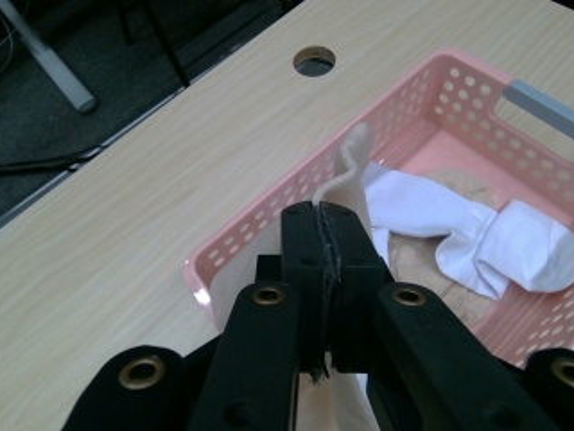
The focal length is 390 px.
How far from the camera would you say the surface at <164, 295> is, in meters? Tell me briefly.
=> Depth: 0.352 meters.
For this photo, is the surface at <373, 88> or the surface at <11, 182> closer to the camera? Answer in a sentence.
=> The surface at <373, 88> is in front.
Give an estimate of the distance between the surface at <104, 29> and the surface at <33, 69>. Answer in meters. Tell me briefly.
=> Straight line: 0.305 meters.
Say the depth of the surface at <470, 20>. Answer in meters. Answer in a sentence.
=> It's roughly 0.467 meters from the lens.
